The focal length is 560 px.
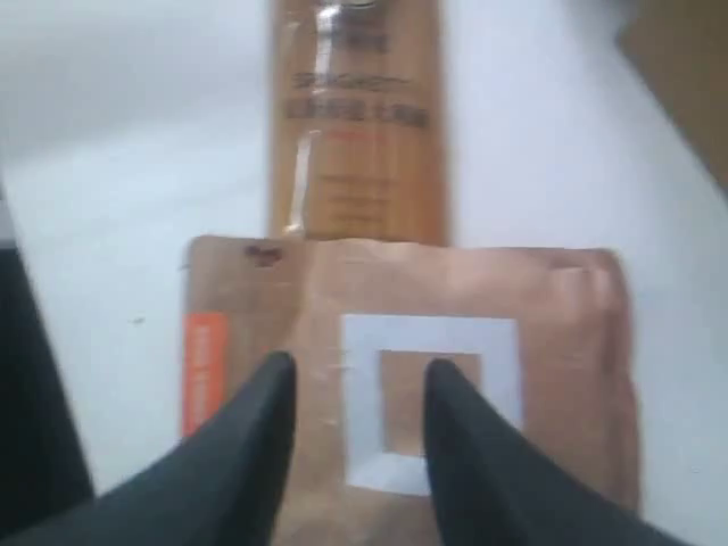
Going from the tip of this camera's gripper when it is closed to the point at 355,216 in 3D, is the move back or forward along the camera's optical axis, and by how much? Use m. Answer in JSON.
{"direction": "forward", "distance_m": 0.145}

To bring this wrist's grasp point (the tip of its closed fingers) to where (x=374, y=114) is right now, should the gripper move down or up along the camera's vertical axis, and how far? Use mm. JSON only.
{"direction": "up", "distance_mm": 96}

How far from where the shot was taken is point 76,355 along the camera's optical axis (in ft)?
0.943

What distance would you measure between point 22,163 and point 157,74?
0.084 meters

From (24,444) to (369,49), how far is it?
0.261m

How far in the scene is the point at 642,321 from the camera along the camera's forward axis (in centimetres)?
27.9

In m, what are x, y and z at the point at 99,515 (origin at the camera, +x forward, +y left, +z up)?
(0.061, 0.029, -0.029)

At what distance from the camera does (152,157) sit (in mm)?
295

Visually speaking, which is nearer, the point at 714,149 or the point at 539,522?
the point at 539,522

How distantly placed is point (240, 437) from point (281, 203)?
0.191 m

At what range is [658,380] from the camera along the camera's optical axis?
0.902 feet

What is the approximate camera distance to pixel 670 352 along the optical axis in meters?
0.276

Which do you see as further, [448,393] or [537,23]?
[537,23]

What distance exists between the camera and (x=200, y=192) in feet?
0.959

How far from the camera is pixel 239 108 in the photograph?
0.297 m

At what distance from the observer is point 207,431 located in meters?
0.084

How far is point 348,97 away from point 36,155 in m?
0.168

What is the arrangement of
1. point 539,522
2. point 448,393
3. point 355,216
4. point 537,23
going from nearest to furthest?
point 539,522, point 448,393, point 355,216, point 537,23

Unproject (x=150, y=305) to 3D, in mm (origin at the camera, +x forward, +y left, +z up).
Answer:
(288, 108, -29)

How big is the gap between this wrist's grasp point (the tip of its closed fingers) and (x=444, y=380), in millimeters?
19

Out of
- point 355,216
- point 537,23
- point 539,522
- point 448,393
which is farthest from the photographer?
point 537,23

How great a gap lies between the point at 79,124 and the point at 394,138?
0.168 meters

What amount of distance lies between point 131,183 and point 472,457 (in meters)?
0.256

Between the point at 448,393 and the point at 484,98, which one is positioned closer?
the point at 448,393

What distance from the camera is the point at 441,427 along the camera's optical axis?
0.110m

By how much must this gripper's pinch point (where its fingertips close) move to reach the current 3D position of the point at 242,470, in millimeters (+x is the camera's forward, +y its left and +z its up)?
(-38, 17, 0)

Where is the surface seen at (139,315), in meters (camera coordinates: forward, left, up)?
(0.288, 0.114, -0.034)
